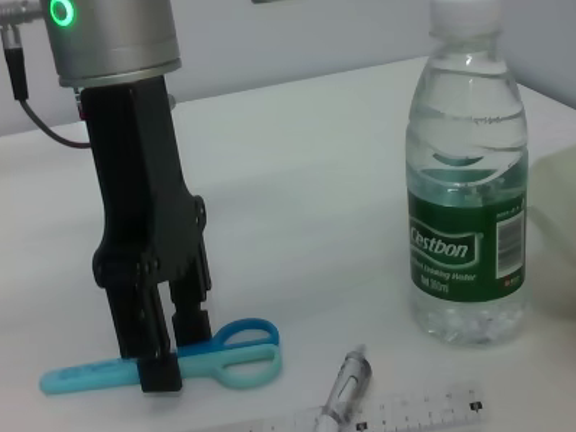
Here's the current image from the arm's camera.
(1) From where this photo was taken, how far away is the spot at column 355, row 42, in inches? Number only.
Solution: 35.3
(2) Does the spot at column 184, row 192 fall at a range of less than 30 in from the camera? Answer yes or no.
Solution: yes
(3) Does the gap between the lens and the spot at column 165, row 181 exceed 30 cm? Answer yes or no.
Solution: yes
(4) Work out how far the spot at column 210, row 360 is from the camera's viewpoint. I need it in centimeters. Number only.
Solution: 45.0
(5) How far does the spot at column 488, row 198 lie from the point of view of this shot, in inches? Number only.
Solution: 16.2
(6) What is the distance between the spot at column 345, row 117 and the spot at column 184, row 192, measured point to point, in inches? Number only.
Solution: 14.8
